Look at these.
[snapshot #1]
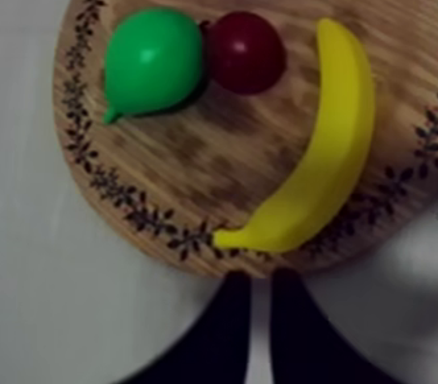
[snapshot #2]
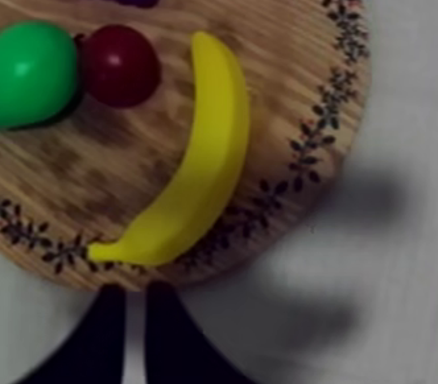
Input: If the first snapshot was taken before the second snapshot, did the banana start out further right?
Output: yes
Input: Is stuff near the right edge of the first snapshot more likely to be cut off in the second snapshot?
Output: no
